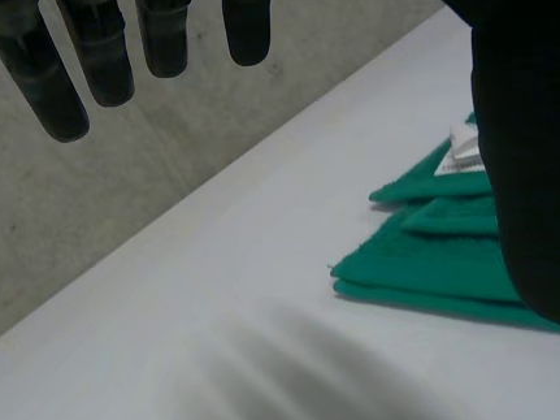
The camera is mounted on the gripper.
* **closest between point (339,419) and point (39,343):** Point (339,419).
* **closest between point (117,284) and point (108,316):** Point (108,316).
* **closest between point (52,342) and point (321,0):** Point (52,342).
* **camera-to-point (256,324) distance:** 13 inches.
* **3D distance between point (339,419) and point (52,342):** 15 inches.
